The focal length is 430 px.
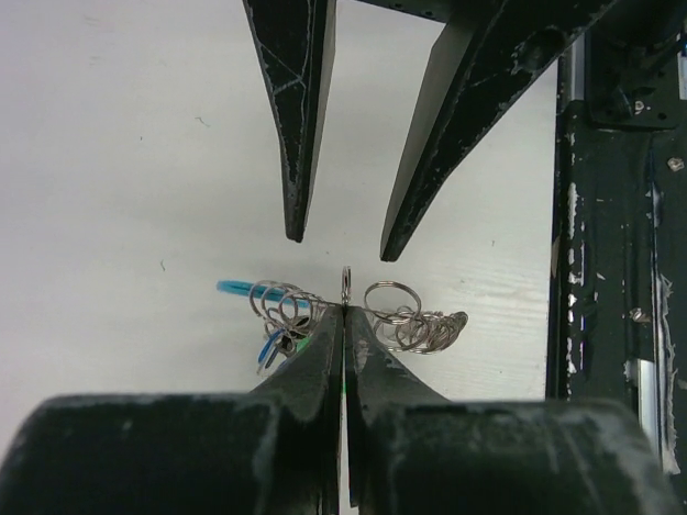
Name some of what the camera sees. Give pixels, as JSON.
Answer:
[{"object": "keyring", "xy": [421, 328]}]

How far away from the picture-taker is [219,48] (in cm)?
40.8

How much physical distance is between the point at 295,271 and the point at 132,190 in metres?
0.166

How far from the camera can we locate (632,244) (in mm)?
317

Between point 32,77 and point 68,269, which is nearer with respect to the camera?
point 68,269

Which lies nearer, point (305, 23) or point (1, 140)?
point (305, 23)

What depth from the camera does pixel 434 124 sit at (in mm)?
101

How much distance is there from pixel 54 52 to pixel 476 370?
1.620 feet

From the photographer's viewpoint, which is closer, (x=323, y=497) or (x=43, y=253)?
(x=323, y=497)

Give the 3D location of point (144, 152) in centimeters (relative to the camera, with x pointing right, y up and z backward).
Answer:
(-17.8, 9.5, -38.6)

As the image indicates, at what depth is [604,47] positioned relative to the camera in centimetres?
35.5

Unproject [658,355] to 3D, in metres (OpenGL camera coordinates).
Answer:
(0.222, -0.069, -0.294)

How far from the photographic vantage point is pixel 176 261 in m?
0.354

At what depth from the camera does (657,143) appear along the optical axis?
333mm

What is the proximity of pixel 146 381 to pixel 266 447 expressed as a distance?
1.110ft

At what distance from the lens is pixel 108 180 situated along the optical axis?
15.02 inches

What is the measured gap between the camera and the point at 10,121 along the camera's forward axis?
41.0 cm

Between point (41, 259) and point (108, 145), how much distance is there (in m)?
0.116
